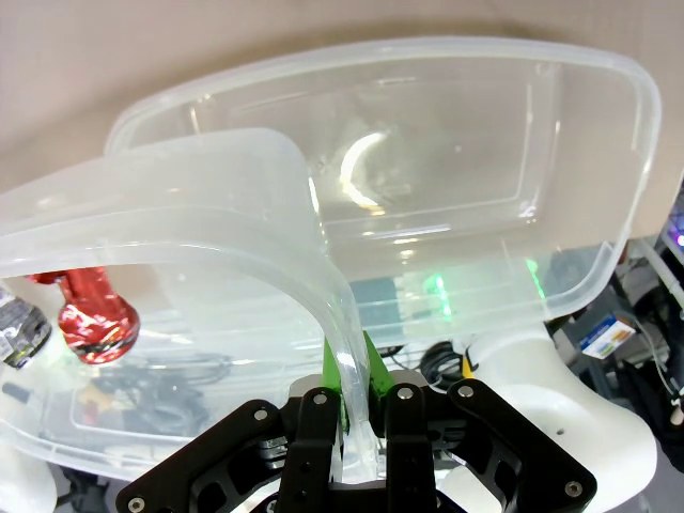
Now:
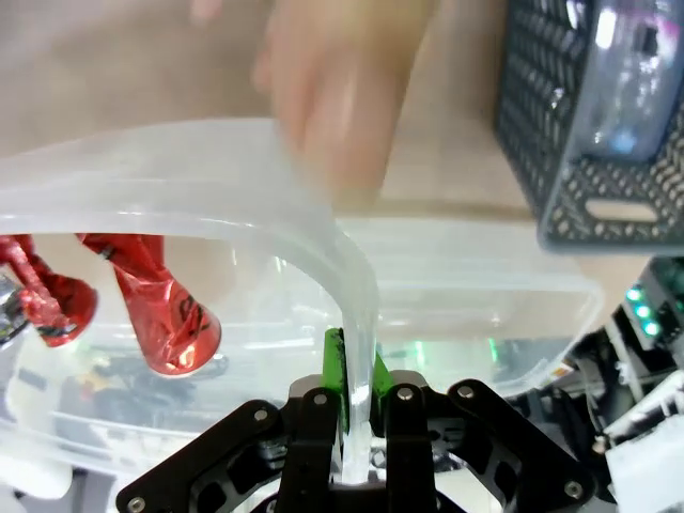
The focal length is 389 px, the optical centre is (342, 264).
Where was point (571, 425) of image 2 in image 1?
[641, 398]
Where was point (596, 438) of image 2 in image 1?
[674, 403]
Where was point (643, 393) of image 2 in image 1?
out of view
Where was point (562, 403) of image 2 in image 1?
[628, 375]
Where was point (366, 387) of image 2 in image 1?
moved
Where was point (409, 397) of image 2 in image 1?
on the gripper
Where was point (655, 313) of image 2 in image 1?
out of view
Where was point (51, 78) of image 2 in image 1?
out of view
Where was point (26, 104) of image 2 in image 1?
out of view
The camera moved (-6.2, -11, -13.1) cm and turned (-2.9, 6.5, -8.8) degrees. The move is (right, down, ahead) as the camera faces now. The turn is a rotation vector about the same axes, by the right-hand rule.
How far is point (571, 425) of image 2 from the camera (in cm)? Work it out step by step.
Match in image 1: (641, 398)
Lens distortion: too large to triangulate
Estimated depth ≈ 205.8 cm
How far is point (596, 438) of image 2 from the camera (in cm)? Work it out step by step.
Match in image 1: (674, 403)
Lens distortion: too large to triangulate
Estimated depth ≈ 135.9 cm
